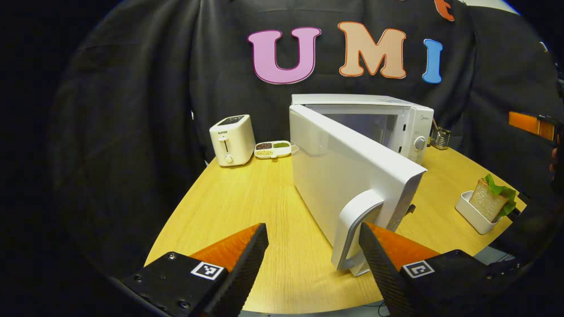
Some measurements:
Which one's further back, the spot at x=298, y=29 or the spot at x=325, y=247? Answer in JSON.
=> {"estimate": "spot at x=298, y=29"}
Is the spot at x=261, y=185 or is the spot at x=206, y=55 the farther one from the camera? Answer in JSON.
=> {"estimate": "spot at x=206, y=55"}
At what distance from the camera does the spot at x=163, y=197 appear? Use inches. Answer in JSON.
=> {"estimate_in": 25.0}
